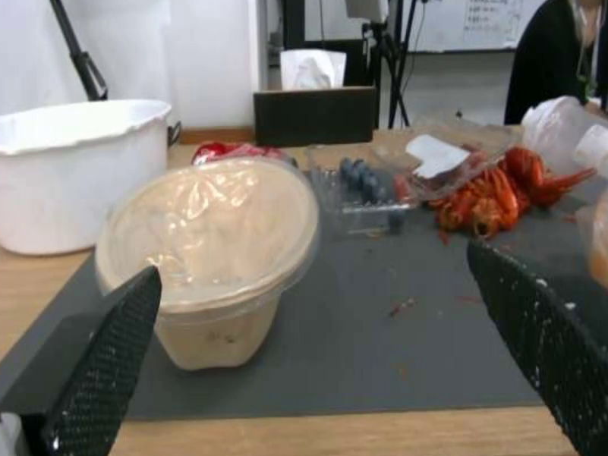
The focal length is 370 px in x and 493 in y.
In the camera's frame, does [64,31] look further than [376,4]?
No

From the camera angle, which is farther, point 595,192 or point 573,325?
point 595,192

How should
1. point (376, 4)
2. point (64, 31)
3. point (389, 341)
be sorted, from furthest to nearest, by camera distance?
point (376, 4), point (64, 31), point (389, 341)

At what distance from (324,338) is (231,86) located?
0.557 metres

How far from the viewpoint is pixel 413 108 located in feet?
9.436

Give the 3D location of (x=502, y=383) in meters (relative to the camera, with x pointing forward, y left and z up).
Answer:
(0.225, -0.117, -0.069)

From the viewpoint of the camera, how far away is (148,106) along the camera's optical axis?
489 millimetres

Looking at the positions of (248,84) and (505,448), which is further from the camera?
(248,84)

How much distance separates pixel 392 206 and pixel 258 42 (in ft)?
1.614

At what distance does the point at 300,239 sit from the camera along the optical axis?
8.84 inches

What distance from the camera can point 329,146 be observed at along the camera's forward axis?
70.2cm

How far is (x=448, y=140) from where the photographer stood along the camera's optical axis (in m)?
0.481

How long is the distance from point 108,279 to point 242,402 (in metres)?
0.091

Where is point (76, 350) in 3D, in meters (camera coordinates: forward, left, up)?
(0.077, 0.050, -0.020)

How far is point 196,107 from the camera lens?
28.61 inches

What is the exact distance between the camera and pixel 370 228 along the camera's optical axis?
389 millimetres

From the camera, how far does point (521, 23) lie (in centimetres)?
253.8

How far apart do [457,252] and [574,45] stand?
1.790 meters

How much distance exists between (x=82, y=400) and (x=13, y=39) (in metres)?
0.868

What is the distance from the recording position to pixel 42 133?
0.458m

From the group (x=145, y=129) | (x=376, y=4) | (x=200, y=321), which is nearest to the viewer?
(x=200, y=321)

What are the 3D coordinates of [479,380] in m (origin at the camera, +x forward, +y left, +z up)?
(0.226, -0.105, -0.069)

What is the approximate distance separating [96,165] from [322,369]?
25.9cm
